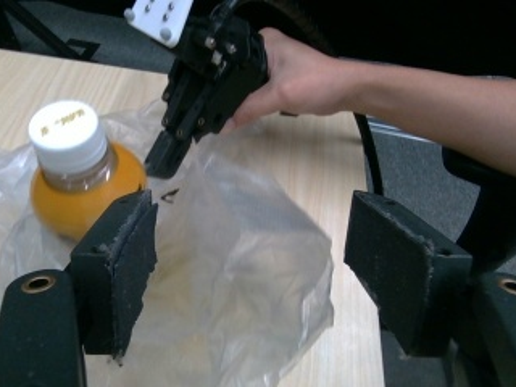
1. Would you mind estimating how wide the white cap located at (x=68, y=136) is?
Approx. 2.8 centimetres.
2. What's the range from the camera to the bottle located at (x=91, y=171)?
Approx. 16.0 centimetres.
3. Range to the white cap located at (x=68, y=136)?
Approx. 14.7 centimetres.
